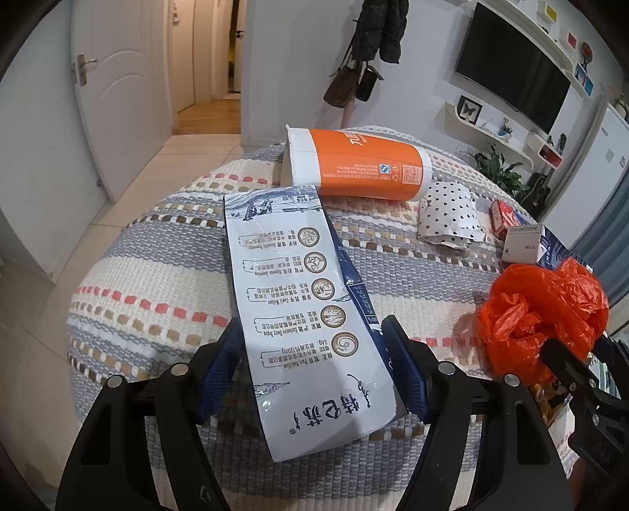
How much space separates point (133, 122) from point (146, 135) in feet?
0.73

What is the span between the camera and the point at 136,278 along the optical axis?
135 mm

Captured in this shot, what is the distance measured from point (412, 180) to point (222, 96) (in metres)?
3.44

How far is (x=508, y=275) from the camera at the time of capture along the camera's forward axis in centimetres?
12.6

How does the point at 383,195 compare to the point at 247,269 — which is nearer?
the point at 247,269

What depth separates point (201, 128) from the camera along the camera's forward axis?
187.3 cm

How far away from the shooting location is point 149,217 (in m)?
0.17

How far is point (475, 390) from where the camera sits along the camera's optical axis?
0.06 metres

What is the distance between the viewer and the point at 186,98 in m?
2.17

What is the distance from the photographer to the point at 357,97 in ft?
3.70

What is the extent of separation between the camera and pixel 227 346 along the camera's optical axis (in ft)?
0.29

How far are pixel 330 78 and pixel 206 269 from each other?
1612mm

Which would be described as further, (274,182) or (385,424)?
(274,182)

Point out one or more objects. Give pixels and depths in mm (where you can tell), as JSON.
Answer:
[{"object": "black-dotted wrapper", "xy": [448, 216], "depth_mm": 184}, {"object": "small white box", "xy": [523, 244]}]

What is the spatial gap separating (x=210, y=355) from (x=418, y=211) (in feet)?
0.69

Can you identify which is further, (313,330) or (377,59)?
(377,59)

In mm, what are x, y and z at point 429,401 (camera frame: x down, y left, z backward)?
(46, -37, -62)

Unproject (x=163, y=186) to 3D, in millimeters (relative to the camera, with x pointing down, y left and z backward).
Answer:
(-493, 1017, -1340)
